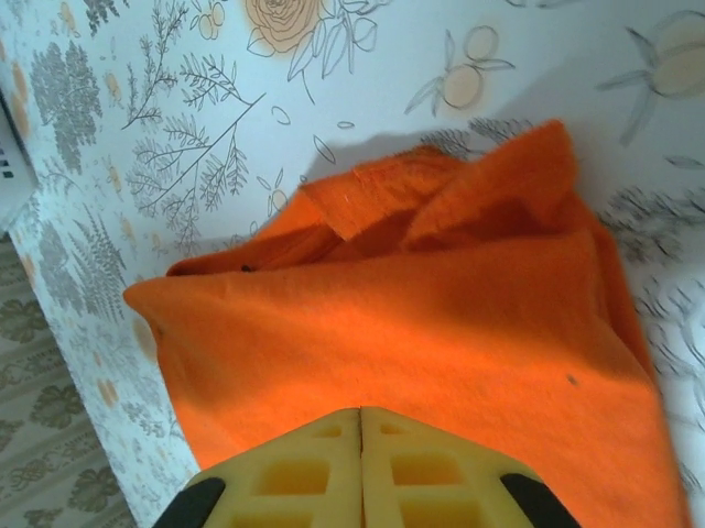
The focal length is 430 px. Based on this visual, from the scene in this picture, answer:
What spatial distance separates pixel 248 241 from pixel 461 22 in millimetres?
130

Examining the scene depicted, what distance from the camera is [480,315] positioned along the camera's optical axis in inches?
4.30

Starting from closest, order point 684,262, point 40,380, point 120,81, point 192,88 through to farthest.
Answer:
point 684,262
point 192,88
point 120,81
point 40,380

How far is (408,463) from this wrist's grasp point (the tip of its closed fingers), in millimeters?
23

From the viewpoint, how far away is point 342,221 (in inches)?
5.50

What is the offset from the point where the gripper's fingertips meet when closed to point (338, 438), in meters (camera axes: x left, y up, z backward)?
(0.004, 0.005, 0.018)

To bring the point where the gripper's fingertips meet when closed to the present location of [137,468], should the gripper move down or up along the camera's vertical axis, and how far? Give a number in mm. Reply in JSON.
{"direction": "down", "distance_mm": 207}

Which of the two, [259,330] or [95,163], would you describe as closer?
[259,330]

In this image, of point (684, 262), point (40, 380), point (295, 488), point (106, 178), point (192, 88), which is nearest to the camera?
point (295, 488)

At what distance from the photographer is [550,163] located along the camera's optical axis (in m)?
0.097

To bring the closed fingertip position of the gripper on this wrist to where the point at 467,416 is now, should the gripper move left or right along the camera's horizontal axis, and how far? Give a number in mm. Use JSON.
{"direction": "right", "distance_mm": 32}

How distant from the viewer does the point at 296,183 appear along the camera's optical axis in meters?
0.167

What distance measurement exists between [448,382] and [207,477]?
0.265 ft

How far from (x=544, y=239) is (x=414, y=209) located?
38 mm

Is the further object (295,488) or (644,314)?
(644,314)

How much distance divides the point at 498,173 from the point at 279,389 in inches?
5.16

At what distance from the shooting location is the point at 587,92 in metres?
0.095

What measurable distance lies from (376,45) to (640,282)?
0.312 feet

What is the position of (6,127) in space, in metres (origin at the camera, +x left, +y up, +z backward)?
(0.321, 0.126, -0.391)

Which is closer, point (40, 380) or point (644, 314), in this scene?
point (644, 314)

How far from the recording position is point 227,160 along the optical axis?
0.193 metres

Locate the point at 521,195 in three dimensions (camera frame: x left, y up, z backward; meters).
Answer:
(-0.040, 0.016, -0.103)

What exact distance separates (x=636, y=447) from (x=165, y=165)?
0.770ft

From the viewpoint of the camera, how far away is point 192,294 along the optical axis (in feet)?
0.658

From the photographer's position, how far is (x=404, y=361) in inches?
5.29

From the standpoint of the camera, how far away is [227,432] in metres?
0.220

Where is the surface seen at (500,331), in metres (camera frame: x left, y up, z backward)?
(-0.036, -0.017, -0.108)
